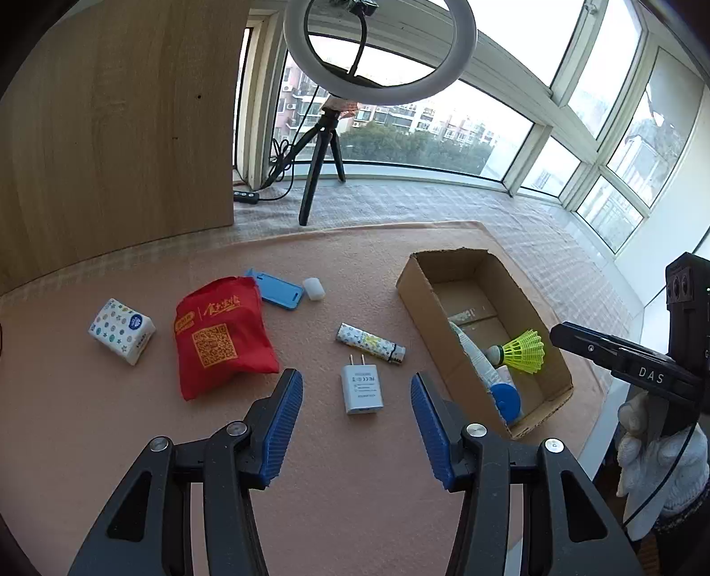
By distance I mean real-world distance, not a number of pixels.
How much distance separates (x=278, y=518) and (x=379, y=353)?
20.7 cm

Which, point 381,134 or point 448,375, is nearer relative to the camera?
point 448,375

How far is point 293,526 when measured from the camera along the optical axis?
0.556ft

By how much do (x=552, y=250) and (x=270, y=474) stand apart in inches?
36.10

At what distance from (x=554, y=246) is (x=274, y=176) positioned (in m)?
0.851

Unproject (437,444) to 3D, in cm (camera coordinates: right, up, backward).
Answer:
(2.6, -4.9, -7.4)

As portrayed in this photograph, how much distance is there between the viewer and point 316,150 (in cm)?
40.2

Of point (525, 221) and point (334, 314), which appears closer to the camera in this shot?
point (334, 314)

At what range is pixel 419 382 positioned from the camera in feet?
0.350

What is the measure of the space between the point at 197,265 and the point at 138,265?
0.325 feet

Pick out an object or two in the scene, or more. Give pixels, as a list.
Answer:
- pink mat [131,422]

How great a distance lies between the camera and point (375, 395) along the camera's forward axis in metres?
0.256

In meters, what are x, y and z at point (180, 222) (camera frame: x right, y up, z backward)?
(-0.263, 0.103, -0.350)

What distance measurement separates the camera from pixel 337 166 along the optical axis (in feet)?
1.701

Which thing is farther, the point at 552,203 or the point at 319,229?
the point at 552,203

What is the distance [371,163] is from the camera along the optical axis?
2.077 feet

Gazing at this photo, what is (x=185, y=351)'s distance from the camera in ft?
0.711

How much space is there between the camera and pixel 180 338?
0.737 ft
